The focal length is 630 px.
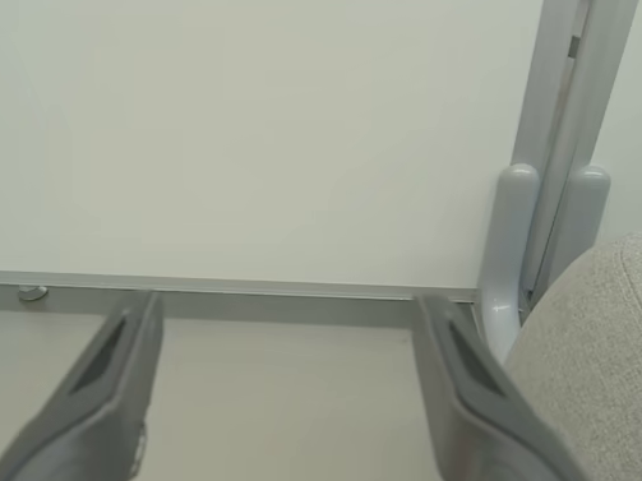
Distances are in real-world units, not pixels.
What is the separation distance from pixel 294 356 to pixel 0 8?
0.46 metres

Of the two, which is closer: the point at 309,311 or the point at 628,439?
the point at 628,439

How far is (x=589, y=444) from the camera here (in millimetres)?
281

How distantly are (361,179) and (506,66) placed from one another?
0.16 m

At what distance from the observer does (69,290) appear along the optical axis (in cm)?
79.9

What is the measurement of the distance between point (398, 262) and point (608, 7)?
30.0 cm

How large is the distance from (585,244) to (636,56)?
180 mm

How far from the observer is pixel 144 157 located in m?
0.62

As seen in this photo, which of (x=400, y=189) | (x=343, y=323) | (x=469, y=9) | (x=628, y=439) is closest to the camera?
(x=628, y=439)

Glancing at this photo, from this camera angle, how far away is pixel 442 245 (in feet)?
2.19

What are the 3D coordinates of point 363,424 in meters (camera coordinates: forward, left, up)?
(0.627, -0.043, -0.185)

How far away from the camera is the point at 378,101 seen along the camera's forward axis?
0.59m

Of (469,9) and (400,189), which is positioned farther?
(400,189)

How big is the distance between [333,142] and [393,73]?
84mm

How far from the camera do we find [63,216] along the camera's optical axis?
2.175 feet

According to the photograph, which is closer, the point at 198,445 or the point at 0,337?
the point at 198,445

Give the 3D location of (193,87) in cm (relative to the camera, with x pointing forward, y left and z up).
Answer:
(58.3, 11.9, 14.3)

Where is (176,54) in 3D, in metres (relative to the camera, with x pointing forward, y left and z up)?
(0.567, 0.131, 0.170)

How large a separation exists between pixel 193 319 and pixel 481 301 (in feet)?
1.10

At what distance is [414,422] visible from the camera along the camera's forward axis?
24.86 inches

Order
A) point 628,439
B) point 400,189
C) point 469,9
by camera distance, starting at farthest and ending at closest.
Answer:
point 400,189 > point 469,9 > point 628,439

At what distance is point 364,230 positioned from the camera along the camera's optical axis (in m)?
0.66

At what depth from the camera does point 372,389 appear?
0.67 metres
